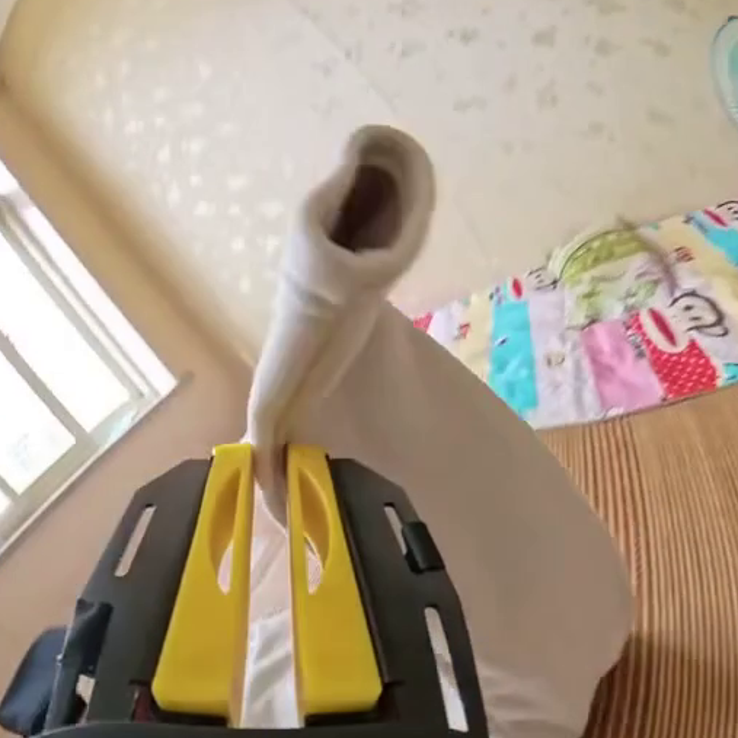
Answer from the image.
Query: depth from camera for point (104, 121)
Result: 1.41 meters
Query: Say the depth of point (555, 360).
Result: 0.85 meters
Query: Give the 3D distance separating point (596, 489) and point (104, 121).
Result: 2.09 meters
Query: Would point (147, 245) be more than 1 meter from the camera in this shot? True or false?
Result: true
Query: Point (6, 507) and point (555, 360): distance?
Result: 1.87 meters
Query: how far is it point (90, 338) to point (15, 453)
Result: 0.67 meters
